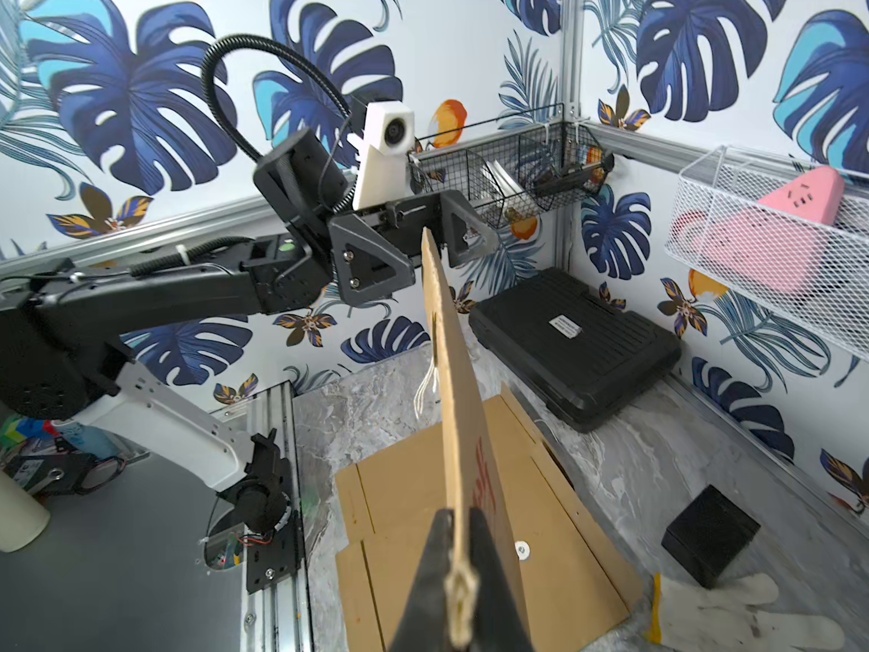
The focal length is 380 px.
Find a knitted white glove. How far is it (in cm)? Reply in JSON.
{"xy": [707, 623], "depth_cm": 46.7}
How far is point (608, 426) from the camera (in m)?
0.697
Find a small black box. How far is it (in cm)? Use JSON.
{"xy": [707, 536], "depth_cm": 50.4}
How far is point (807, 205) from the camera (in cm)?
41.7
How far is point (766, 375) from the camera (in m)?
0.623
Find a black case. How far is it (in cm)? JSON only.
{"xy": [589, 371], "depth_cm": 70.0}
